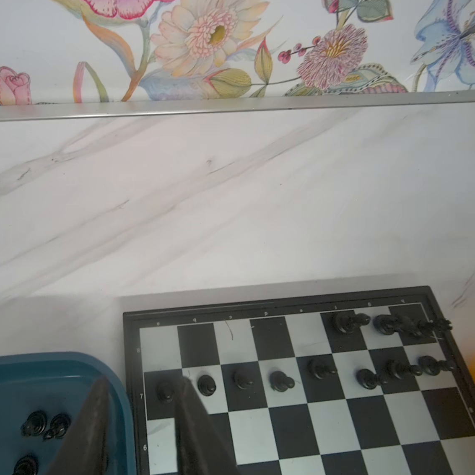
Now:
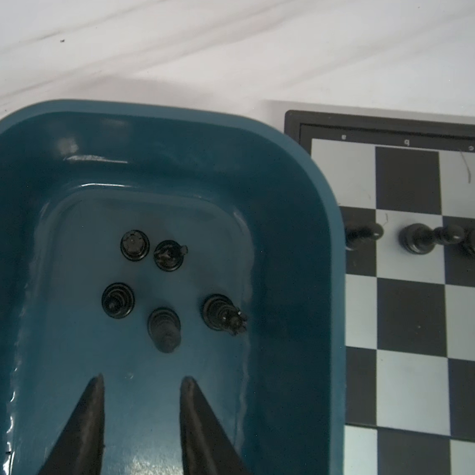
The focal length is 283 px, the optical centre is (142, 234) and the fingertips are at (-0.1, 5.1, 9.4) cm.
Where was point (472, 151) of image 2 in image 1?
[231, 319]
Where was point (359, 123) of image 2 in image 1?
[164, 313]
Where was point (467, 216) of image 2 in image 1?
[234, 362]
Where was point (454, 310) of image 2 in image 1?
[236, 429]
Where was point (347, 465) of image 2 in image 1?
out of view
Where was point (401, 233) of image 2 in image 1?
[197, 382]
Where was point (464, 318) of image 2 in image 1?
[242, 433]
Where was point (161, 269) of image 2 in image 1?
[56, 438]
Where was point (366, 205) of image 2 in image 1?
[176, 366]
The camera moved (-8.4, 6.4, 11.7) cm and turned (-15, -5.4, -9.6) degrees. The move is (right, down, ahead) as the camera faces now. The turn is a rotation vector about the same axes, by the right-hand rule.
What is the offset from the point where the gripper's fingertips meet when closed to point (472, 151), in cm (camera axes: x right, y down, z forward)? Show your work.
In image 1: (231, 319)
Lens distortion: small
Corrected for the turn = (231, 319) rotated by (15, 5.4, 9.6) degrees = (247, 260)
Disparity in x = 247 - 472 = -225 px
Pixels from centre = 247 - 142 = 105 px
Depth = (focal length * move right - pixels from centre * move ahead) / disparity = (283 * (-8.4) - 105 * 11.7) / (-225) = (-2377.2 - 1228.5) / (-225) = -3605.7 / (-225) = 16.0 cm
Right of the camera ≈ 18.8 cm
Down from the camera ≈ -4.3 cm
From the fingertips = (right, down, depth) - fingertips = (18.8, -4.3, 16.0) - (-0.1, 5.1, 9.4) = (18.9, -9.4, 6.6) cm
Would the fingertips close on that exact spot? no
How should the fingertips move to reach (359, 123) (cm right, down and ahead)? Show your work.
In image 1: (164, 313)
Lens distortion: small
Corrected for the turn = (164, 313) rotated by (15, 5.4, 9.6) degrees = (183, 242)
Disparity in x = 183 - 359 = -176 px
Pixels from centre = 183 - 142 = 41 px
Depth = (focal length * move right - pixels from centre * move ahead) / disparity = (283 * (-8.4) - 41 * 11.7) / (-176) = (-2377.2 - 479.7) / (-176) = -2856.9 / (-176) = 16.2 cm
Right of the camera ≈ 12.5 cm
Down from the camera ≈ -5.9 cm
From the fingertips = (right, down, depth) - fingertips = (12.5, -5.9, 16.2) - (-0.1, 5.1, 9.4) = (12.6, -11.0, 6.8) cm
Would the fingertips close on that exact spot? no
